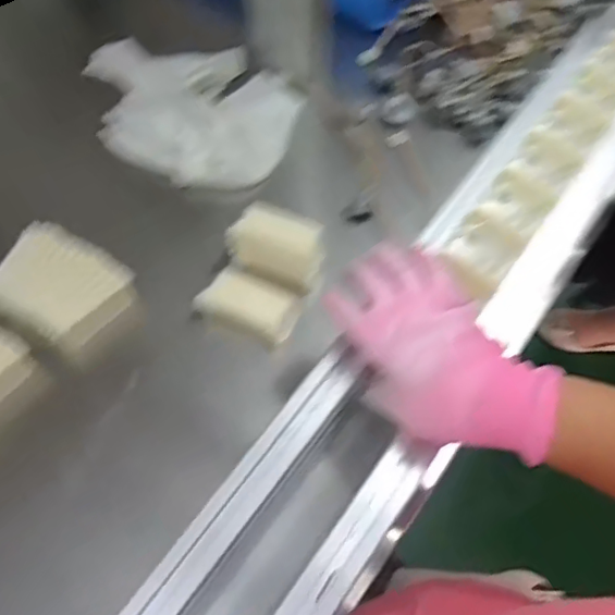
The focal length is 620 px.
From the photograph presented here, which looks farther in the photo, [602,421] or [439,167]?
[439,167]

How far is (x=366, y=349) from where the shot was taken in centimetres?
41.5

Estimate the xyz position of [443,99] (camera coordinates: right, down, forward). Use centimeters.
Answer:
(15.4, -23.5, 70.6)

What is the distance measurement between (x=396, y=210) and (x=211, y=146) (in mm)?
206

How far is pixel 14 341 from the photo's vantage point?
550mm

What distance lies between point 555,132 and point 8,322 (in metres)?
0.51

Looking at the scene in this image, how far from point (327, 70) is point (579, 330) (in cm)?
96.9

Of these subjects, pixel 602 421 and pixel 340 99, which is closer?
pixel 602 421

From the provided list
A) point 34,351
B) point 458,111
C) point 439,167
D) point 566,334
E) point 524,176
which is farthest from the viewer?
point 566,334

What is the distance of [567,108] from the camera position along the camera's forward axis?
54.0cm

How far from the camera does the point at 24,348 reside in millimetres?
552

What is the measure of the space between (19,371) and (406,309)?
0.36 metres

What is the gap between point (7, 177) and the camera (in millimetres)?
2118

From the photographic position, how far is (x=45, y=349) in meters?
0.56

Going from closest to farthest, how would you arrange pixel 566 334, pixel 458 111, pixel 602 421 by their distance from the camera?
pixel 602 421 → pixel 458 111 → pixel 566 334

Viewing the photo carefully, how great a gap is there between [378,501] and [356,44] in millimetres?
581

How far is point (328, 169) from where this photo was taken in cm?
81.0

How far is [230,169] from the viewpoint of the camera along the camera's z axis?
2.129 ft

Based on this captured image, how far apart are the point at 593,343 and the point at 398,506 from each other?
1168 millimetres

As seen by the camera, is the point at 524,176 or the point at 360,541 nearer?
the point at 360,541

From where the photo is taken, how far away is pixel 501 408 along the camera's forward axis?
1.199 feet

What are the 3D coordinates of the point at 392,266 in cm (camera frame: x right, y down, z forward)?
(5.8, -2.8, 43.0)

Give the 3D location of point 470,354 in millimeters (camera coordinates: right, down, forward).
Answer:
(101, 29, 384)
